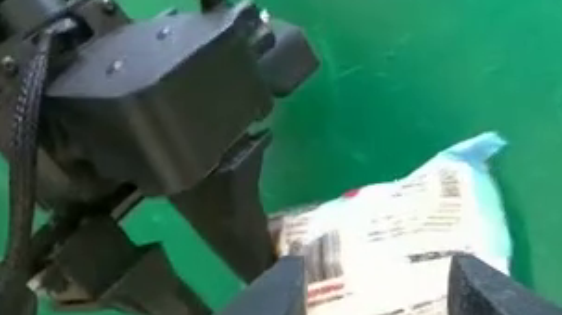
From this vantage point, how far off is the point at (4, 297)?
18.3 centimetres
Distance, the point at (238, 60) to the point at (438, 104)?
11.5 centimetres
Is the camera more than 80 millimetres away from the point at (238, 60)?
Yes
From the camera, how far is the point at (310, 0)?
31.8 centimetres
